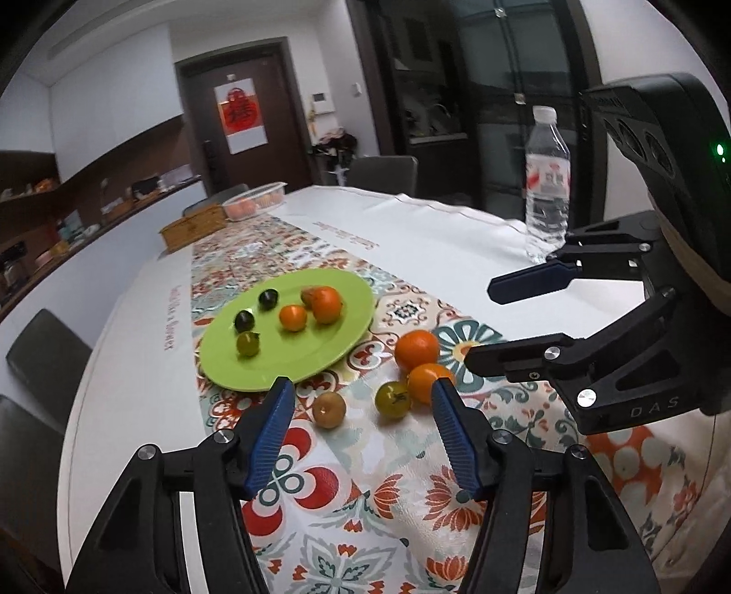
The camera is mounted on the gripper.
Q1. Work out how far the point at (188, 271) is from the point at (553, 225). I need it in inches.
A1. 31 inches

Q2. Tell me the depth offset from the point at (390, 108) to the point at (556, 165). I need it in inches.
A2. -55 inches

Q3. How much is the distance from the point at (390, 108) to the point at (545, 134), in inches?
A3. 74 inches

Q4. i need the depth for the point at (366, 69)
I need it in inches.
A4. 57 inches

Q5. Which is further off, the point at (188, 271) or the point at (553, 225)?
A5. The point at (188, 271)

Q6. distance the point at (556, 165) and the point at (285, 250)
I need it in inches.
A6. 20 inches

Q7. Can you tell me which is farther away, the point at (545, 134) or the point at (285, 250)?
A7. The point at (285, 250)

